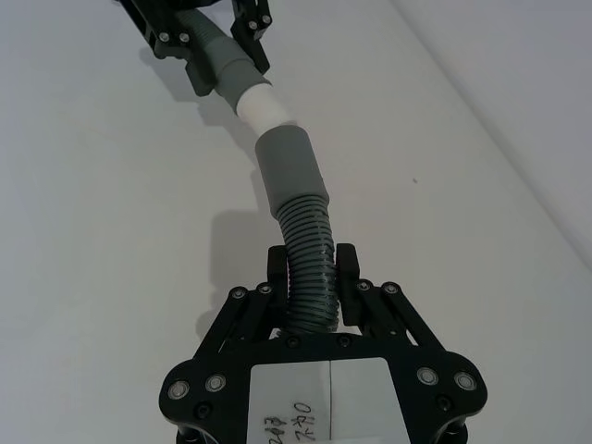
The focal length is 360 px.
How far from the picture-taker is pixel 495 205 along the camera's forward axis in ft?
1.083

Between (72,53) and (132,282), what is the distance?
0.189m

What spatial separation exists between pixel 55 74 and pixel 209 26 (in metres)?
0.144

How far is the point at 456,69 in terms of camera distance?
0.455 metres

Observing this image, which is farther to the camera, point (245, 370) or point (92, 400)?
point (92, 400)

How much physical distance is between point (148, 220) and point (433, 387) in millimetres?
188

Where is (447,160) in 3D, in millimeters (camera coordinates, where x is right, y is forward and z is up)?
(139, 338, 57)

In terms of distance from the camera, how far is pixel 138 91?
272 mm

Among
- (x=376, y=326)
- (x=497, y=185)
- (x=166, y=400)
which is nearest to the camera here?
(x=166, y=400)

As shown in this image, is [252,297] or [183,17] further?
[183,17]

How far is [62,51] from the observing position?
26.9 centimetres

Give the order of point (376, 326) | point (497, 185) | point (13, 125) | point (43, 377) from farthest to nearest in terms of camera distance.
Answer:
1. point (497, 185)
2. point (13, 125)
3. point (43, 377)
4. point (376, 326)

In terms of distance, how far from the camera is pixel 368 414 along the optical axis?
0.324 ft

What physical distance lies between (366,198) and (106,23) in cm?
25.5

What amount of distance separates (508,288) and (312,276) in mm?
211

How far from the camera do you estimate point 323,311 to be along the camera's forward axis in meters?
0.150

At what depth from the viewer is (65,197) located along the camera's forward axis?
0.220 m

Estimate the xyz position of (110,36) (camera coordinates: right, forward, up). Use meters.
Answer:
(-0.150, 0.288, 0.149)

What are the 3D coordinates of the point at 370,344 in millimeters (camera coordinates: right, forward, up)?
(24, 119, -40)

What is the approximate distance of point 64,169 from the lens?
0.747 ft

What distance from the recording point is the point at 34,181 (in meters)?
0.218

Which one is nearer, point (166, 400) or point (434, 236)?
point (166, 400)

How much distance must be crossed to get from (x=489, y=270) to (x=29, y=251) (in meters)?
0.318
